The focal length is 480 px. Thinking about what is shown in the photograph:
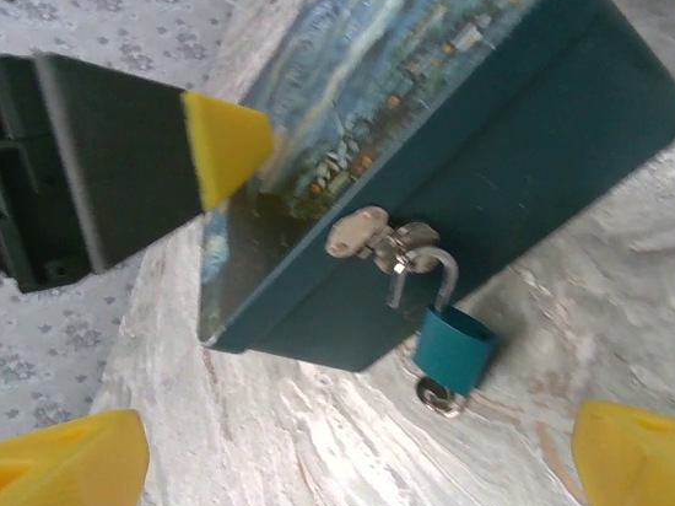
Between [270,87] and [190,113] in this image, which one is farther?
[270,87]

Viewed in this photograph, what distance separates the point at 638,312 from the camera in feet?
0.43

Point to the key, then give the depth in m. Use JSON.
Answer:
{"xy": [437, 399], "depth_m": 0.178}

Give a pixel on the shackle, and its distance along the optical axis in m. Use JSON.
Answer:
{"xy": [432, 275], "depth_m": 0.171}

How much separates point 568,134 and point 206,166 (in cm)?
10.3

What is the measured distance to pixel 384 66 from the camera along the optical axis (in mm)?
138

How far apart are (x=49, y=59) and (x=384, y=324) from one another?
13.7 cm

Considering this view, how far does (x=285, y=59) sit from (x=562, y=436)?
0.18 meters

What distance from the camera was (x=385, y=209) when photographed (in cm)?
13.8

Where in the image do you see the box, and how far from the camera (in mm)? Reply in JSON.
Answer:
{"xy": [498, 136], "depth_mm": 125}

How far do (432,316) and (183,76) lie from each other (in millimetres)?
713

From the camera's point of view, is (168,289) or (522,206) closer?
(522,206)

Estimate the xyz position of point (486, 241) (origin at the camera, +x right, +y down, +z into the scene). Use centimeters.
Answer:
(5.0, -0.4, 15.9)

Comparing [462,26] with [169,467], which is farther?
[169,467]

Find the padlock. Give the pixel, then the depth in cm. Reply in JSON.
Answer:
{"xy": [453, 346], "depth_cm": 15.6}

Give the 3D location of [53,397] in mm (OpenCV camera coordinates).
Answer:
(-393, 200, 674)

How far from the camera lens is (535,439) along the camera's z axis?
14.4 centimetres

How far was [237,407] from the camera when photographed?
30.9 cm

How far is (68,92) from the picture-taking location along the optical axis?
121mm

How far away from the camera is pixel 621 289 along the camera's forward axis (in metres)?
0.14

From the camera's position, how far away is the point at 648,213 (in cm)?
13.7
